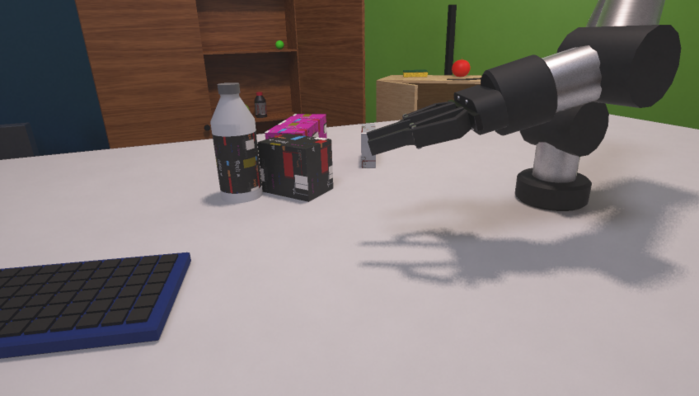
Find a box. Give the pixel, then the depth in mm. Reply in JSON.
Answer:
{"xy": [365, 150], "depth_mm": 756}

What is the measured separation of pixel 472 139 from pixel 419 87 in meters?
1.211

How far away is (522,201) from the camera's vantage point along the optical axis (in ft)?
1.957

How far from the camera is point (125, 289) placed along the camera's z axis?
1.246 ft

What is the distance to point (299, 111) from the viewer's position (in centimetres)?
204.4

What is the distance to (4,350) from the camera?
319 millimetres

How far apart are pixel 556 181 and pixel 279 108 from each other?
174.5 cm

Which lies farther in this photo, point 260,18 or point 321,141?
point 260,18

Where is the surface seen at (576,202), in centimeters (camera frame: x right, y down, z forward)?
(30.5, 0.6, 55.7)

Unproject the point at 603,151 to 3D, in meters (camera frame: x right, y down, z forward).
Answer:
(0.514, -0.094, 0.839)

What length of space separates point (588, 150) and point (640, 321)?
10.49 inches

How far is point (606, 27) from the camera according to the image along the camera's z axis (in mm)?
404

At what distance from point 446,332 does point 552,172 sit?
334 millimetres

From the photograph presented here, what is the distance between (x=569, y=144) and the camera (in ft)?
1.723

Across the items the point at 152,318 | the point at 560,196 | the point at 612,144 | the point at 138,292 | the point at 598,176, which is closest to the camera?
the point at 152,318

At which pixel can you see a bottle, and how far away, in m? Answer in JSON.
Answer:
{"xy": [236, 147], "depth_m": 0.590}

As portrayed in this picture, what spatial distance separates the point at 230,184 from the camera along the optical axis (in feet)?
1.999

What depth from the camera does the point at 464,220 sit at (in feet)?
1.781

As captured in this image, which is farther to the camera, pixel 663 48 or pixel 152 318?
pixel 663 48
